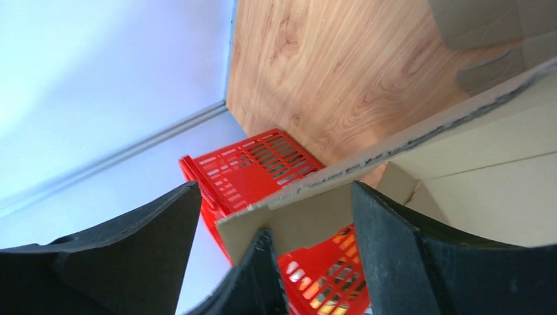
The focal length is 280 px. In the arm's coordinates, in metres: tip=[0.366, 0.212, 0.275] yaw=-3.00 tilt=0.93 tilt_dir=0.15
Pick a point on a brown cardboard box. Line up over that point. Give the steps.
Brown cardboard box: pixel (470, 173)
Where the gripper would land: (508, 39)
Gap right in the picture ≈ 0.048 m (measured in the arm's xy plane; from this camera angle, the point appears left of the landing spot)
Gap up in the picture ≈ -0.144 m
Picture right, in the arm's axes = (cos(yaw), sin(yaw)) = (cos(-3.00), sin(-3.00)) = (-0.990, -0.141)
Picture up, in the arm's axes = (-sin(yaw), cos(yaw)) = (0.141, -0.990)
Move = gap right × picture right + gap up × picture up = 0.048 × (-0.990, -0.141) + (-0.144) × (0.141, -0.990) = (-0.068, 0.136) m
New position = tip + move = (0.366, 0.212) + (-0.068, 0.136) = (0.298, 0.348) m
Distance to move = √((-0.068)² + 0.136²) = 0.152 m
Lined up before moving (within 0.02 m)? 0.152 ≥ 0.02, so no
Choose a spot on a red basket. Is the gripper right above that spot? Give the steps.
Red basket: pixel (265, 162)
Where the gripper would land: (508, 39)
Gap right in the picture ≈ -0.240 m
Gap up in the picture ≈ -0.335 m
Picture right, in the arm's axes = (cos(yaw), sin(yaw)) = (cos(-3.00), sin(-3.00)) = (-0.990, -0.141)
Picture up, in the arm's axes = (-sin(yaw), cos(yaw)) = (0.141, -0.990)
Move = gap right × picture right + gap up × picture up = -0.240 × (-0.990, -0.141) + (-0.335) × (0.141, -0.990) = (0.190, 0.365) m
New position = tip + move = (0.366, 0.212) + (0.190, 0.365) = (0.556, 0.577) m
Distance to move = √(0.190² + 0.365²) = 0.411 m
Lined up (within 0.02 m)? 0.411 ≥ 0.02, so no
